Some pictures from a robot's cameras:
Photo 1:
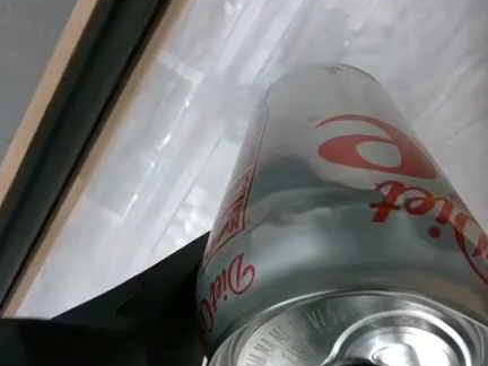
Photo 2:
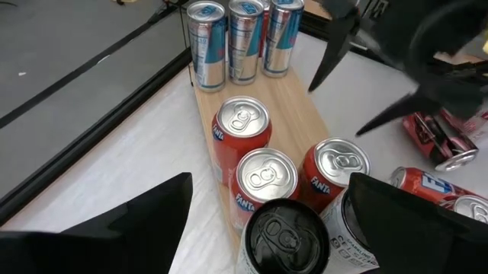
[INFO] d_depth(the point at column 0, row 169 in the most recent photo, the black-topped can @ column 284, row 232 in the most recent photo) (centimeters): 113.9
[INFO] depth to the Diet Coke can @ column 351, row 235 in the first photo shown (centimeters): 6.0
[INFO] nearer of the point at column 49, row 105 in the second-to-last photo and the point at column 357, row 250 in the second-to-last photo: point at column 357, row 250 in the second-to-last photo
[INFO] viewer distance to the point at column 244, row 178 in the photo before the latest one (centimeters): 8.8
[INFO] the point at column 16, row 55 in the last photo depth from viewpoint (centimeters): 179.5
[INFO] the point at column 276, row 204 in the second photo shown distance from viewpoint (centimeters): 16.8
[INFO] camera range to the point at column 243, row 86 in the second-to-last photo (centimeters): 18.3
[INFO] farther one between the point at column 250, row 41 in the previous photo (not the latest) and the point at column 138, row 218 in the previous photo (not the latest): point at column 138, row 218 in the previous photo (not the latest)
